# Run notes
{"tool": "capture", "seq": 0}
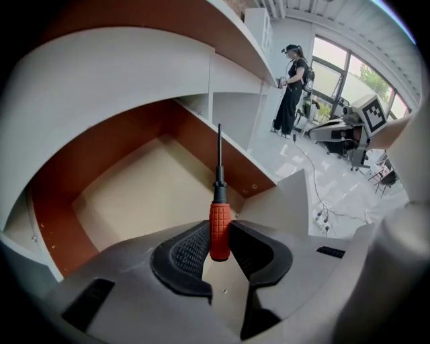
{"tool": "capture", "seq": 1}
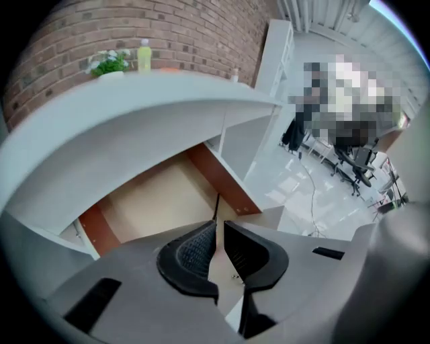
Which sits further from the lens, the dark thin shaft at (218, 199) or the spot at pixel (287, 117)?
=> The spot at pixel (287, 117).
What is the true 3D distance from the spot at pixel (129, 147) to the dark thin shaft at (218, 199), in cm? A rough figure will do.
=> Roughly 26 centimetres.
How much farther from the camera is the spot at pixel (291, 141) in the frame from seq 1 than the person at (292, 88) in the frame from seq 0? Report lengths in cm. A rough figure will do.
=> 51 centimetres.
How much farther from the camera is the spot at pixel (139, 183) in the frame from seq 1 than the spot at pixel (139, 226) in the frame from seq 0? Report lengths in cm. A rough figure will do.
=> 8 centimetres.
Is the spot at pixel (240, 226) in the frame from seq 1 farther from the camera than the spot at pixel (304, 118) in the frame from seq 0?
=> No.
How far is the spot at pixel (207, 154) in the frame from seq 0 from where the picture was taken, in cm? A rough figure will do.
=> Roughly 22 centimetres.
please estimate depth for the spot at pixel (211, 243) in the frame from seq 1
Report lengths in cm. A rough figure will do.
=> Roughly 9 centimetres.
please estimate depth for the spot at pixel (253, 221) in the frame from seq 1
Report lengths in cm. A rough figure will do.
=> Roughly 22 centimetres.
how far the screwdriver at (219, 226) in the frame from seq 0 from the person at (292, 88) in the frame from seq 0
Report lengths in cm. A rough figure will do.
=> Roughly 198 centimetres.
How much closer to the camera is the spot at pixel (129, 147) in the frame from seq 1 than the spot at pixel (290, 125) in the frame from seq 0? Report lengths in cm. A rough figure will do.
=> 142 centimetres.
